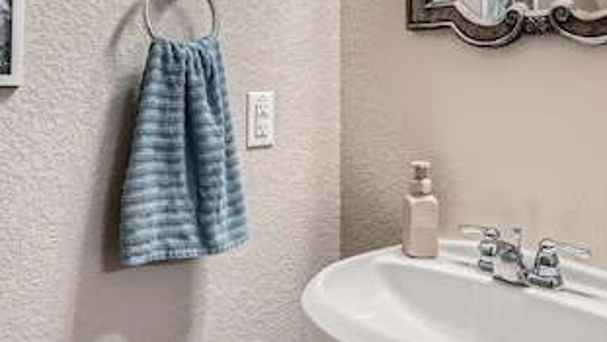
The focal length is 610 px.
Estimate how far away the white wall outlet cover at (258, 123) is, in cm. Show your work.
Edges: (260, 91), (259, 148)
Physical size ≈ 12.4 cm
Size in the image = √((260 - 259)² + (148 - 91)²) = 57 px
Distance = focal length × physical size / size in the image = 610 × 12.4 / 57 = 132.7 cm
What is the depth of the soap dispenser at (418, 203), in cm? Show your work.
Edges: (423, 160), (418, 258)
Physical size ≈ 20.1 cm
Size in the image = √((423 - 418)² + (258 - 160)²) = 98 px
Distance = focal length × physical size / size in the image = 610 × 20.1 / 98 = 125.1 cm
